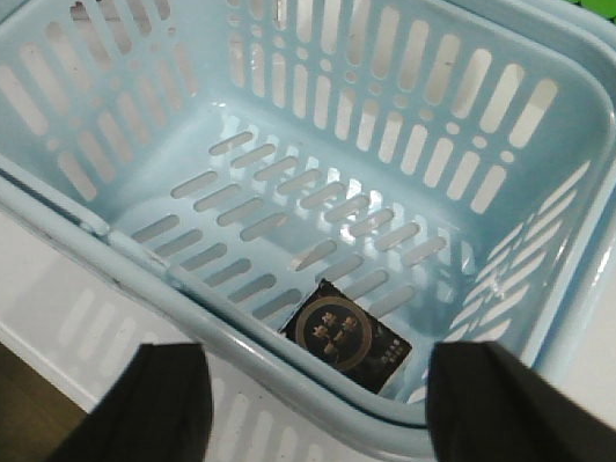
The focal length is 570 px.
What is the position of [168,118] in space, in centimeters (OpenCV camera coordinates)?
(-10.7, -8.6, 43.8)

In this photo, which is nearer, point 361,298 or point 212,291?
point 212,291

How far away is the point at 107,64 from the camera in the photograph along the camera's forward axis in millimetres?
358

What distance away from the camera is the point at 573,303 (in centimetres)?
21.3

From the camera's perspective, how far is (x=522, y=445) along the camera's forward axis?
0.272 ft

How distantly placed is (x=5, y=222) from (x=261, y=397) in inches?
9.19

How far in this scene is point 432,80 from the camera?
1.139ft

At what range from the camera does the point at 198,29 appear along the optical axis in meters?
0.404

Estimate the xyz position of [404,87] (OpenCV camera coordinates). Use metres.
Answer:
(0.062, -0.092, 0.368)

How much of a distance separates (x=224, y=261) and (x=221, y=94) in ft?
0.477

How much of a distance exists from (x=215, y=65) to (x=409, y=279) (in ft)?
0.717

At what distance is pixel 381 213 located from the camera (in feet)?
1.418

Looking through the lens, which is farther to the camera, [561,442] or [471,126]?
[471,126]

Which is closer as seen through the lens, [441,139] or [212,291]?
[212,291]

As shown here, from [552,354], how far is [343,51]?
23.3cm

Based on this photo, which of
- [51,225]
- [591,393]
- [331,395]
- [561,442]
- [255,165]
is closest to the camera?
[561,442]

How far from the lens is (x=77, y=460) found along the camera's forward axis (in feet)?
0.264

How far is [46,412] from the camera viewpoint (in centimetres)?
115.3

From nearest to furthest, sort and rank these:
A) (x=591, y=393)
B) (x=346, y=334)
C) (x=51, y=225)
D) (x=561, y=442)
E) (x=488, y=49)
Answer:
(x=561, y=442)
(x=51, y=225)
(x=488, y=49)
(x=346, y=334)
(x=591, y=393)

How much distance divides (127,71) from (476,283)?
0.892 ft

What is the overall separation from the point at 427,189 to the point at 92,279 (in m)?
0.252

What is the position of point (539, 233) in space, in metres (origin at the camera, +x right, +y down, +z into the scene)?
(0.116, 0.001, 0.287)

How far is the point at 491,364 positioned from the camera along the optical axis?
102 millimetres
